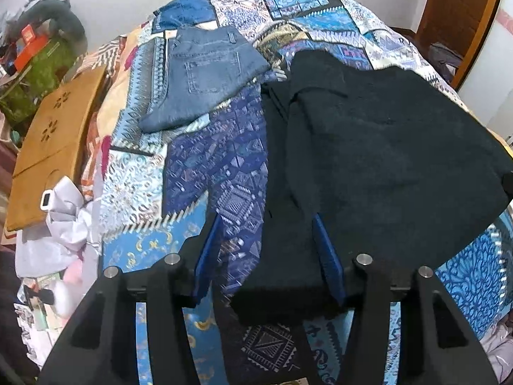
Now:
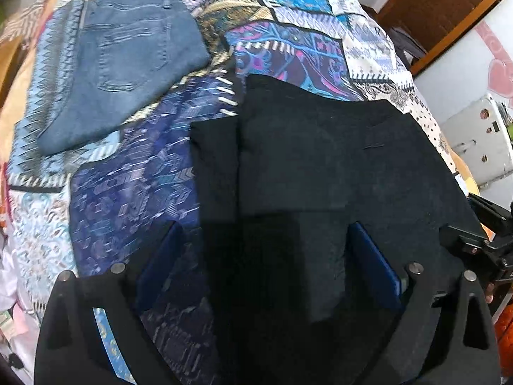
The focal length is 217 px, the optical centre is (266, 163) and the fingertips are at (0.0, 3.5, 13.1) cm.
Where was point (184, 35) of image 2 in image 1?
[249, 56]
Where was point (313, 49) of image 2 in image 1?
[341, 55]
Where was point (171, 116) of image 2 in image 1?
[247, 98]
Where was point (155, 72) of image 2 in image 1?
[233, 79]
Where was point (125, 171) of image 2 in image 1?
[213, 132]
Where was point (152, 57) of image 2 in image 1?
[228, 72]
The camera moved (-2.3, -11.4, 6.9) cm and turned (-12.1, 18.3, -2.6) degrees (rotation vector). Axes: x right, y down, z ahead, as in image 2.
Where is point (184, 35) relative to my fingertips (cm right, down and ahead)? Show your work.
Match in image 1: (249, 56)
Lens distortion: too large to triangulate
Estimated depth ≈ 24.8 cm
Right of the camera ≈ -11.5 cm
Down from the camera ≈ -17.8 cm
Offset = (right, down, depth) − fingertips = (-11.5, -17.8, 24.8) − (0.0, 3.5, 13.1) = (-11.5, -21.3, 11.7) cm
Between the fingers? no
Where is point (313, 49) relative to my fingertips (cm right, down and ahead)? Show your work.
Match in image 1: (341, 55)
Lens distortion: too large to triangulate
Estimated depth ≈ 25.5 cm
Right of the camera ≈ 6.1 cm
Down from the camera ≈ -15.1 cm
Offset = (right, down, depth) − fingertips = (6.1, -15.1, 25.5) − (0.0, 3.5, 13.1) = (6.1, -18.6, 12.4) cm
Between the fingers? no
